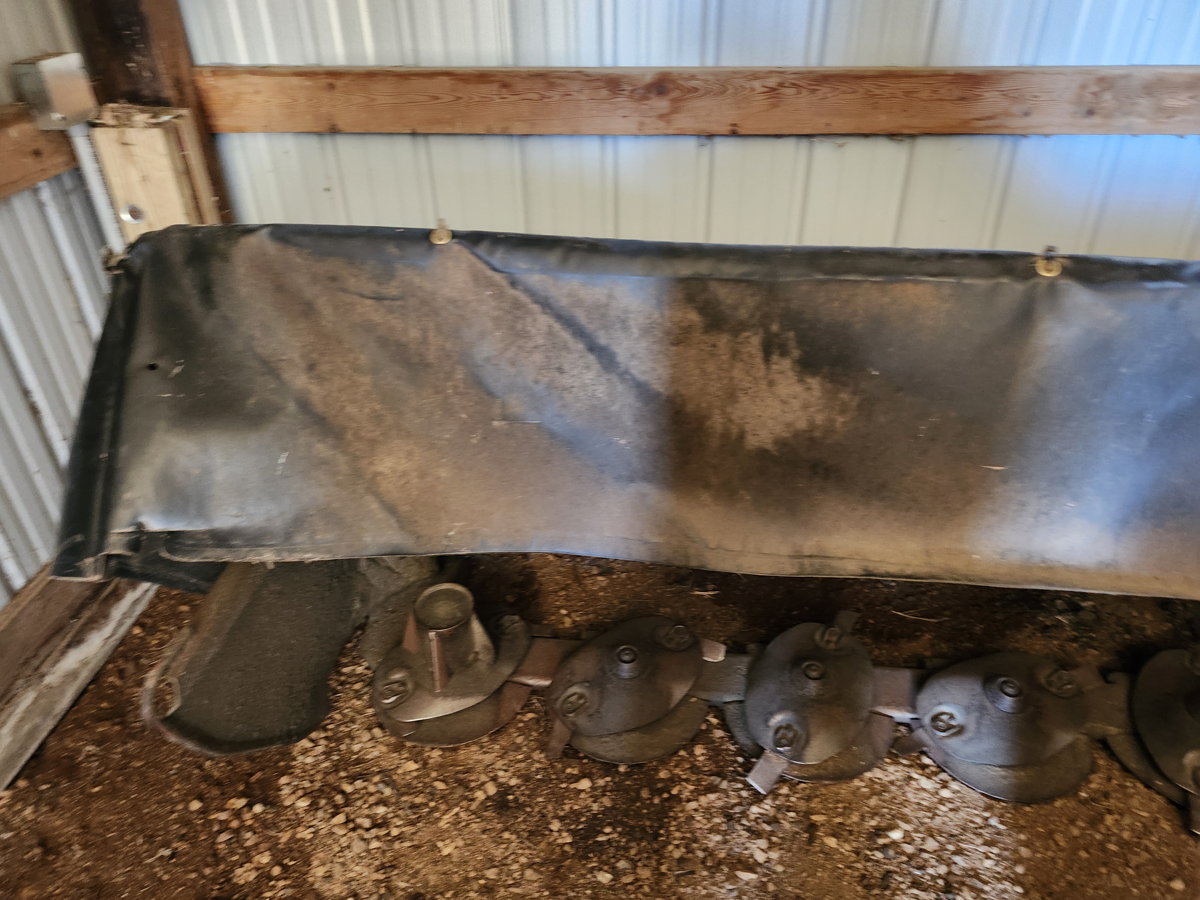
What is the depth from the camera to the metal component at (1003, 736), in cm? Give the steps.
Edges: (914, 734), (1086, 734)
Real span across the view ≈ 33.9 cm
Span in pixels = 1086 - 914 = 172 px
Focal length ≈ 800 px
Depth = focal length × real span / span in pixels = 800 × 33.9 / 172 = 157.7 cm
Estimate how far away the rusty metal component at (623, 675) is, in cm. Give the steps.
Edges: (555, 716), (697, 637)
Real span across the view ≈ 34.2 cm
Span in pixels = √((697 - 555)² + (716 - 637)²) = 162 px
Depth = focal length × real span / span in pixels = 800 × 34.2 / 162 = 168.9 cm
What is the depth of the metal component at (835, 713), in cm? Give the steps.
Edges: (727, 707), (914, 706)
Real span across the view ≈ 38.5 cm
Span in pixels = √((914 - 727)² + (707 - 706)²) = 187 px
Depth = focal length × real span / span in pixels = 800 × 38.5 / 187 = 164.7 cm
